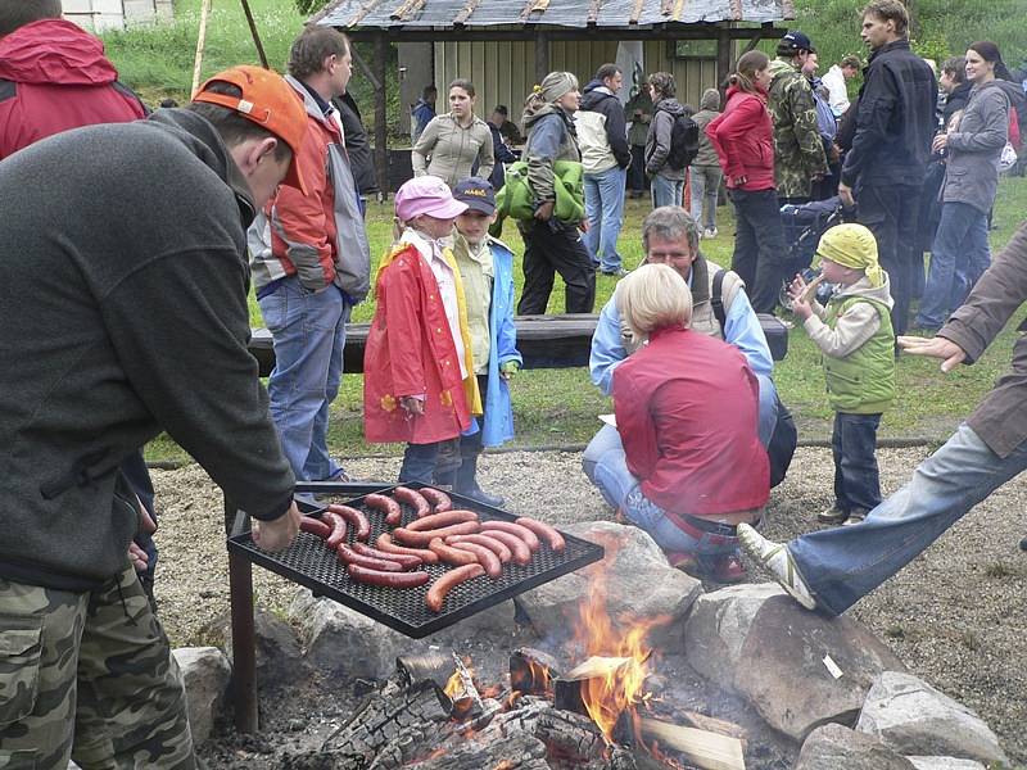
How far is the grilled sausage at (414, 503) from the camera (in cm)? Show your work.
Edge pixels: (396, 487), (430, 513)
True size ≈ 14.4 cm
Apparent size = √((430 − 396)² + (513 − 487)²) = 43 px
Focal length ≈ 1120 px
Distance from the camera = focal length × true size ÷ apparent size = 1120 × 14.4 ÷ 43 = 375.1 cm
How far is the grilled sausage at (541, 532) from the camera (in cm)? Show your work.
Edge pixels: (518, 517), (564, 548)
True size ≈ 17.4 cm
Apparent size = √((564 − 518)² + (548 − 517)²) = 55 px
Distance from the camera = focal length × true size ÷ apparent size = 1120 × 17.4 ÷ 55 = 354.3 cm
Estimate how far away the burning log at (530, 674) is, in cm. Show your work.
Edge pixels: (508, 672), (558, 672)
True size ≈ 17.2 cm
Apparent size = 558 − 508 = 50 px
Distance from the camera = focal length × true size ÷ apparent size = 1120 × 17.2 ÷ 50 = 385.3 cm
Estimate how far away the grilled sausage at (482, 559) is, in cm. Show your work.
Edge pixels: (455, 542), (497, 577)
True size ≈ 16.2 cm
Apparent size = √((497 − 455)² + (577 − 542)²) = 55 px
Distance from the camera = focal length × true size ÷ apparent size = 1120 × 16.2 ÷ 55 = 329.9 cm
